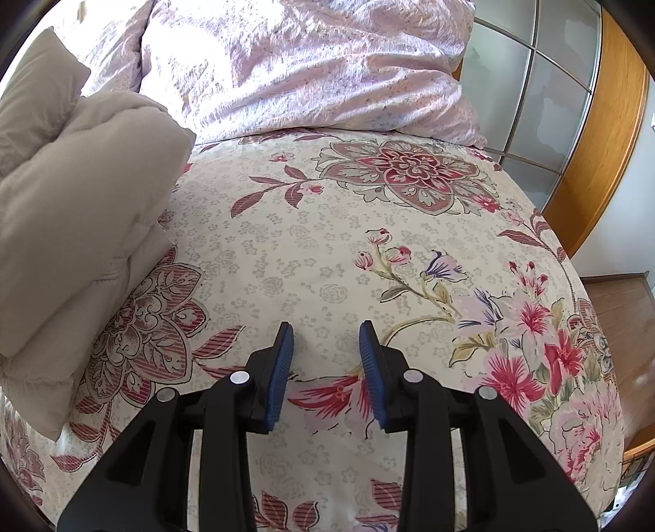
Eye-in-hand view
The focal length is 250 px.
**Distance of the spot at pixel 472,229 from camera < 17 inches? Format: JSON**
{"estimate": true}

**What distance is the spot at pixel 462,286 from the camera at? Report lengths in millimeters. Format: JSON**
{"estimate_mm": 152}

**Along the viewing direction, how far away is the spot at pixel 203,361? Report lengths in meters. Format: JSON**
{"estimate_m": 0.117}

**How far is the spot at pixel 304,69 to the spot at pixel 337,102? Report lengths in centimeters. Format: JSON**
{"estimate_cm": 6.4}

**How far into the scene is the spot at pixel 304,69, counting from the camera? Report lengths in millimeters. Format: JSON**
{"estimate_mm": 246}

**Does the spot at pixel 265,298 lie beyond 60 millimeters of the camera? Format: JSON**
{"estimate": true}

